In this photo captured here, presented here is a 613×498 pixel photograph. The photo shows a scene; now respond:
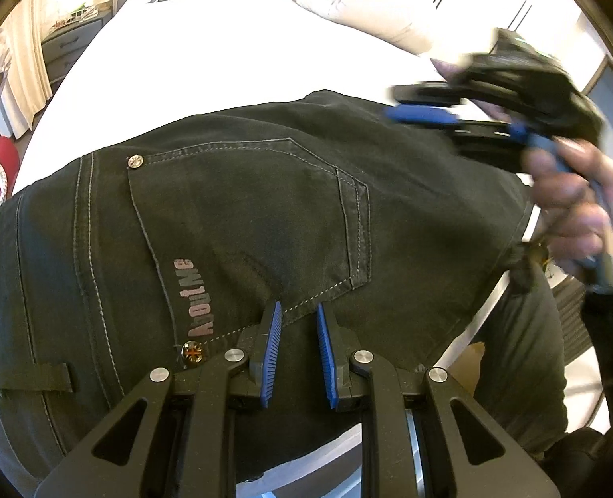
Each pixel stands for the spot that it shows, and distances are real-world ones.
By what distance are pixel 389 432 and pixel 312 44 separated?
0.634 m

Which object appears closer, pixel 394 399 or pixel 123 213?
pixel 394 399

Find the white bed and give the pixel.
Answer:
(225, 61)

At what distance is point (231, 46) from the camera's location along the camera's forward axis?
312mm

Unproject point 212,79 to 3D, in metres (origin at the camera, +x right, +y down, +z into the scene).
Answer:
(-0.114, -0.211, 0.237)

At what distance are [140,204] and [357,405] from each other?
0.179 metres

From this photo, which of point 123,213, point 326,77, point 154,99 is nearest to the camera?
point 123,213

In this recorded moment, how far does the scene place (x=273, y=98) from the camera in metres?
0.245

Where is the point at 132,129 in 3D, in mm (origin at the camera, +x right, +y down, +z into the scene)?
(-160, -111, 168)

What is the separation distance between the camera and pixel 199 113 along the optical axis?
19.9cm

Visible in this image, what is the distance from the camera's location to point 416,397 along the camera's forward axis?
65mm

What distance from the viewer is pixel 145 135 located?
6.84 inches

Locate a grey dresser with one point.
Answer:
(69,44)

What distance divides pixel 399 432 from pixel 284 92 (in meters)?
0.324

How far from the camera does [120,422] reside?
0.040 meters

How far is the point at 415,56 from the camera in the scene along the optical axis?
814mm

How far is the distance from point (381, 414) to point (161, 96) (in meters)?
0.313

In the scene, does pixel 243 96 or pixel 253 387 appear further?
pixel 243 96

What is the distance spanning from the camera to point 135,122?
0.567 feet
